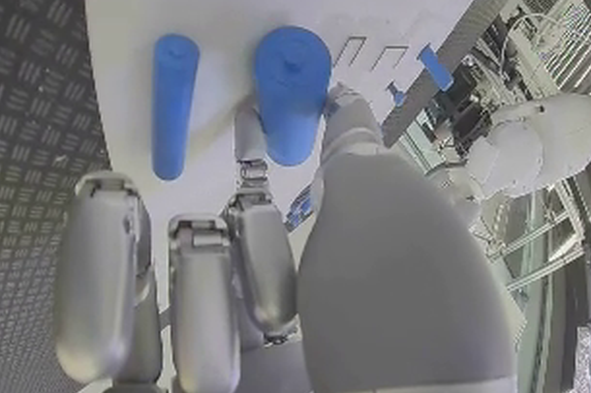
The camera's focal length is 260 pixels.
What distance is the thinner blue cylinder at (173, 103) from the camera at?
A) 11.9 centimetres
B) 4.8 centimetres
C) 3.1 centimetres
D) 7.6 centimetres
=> D
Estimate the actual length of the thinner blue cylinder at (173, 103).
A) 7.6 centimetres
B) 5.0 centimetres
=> B
